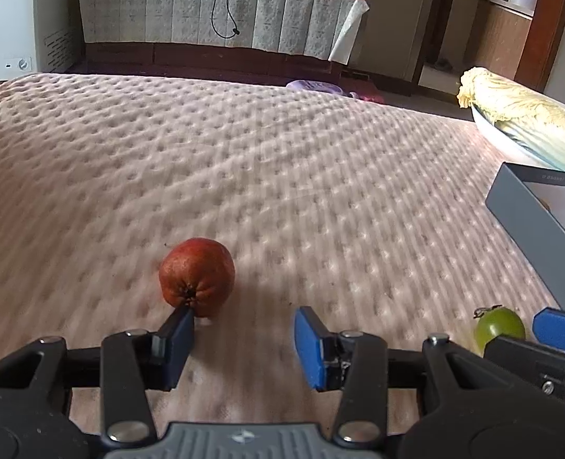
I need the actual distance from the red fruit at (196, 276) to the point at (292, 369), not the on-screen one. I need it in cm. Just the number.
5.7
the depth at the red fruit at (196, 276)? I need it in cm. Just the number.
14.8
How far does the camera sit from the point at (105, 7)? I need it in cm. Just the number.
130.9
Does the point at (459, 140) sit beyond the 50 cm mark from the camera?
no
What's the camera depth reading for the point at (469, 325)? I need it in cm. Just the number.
19.4
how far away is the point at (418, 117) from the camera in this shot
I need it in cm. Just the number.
41.6
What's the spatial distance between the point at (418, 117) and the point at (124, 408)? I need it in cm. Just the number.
42.9
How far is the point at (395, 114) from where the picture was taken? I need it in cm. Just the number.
41.1
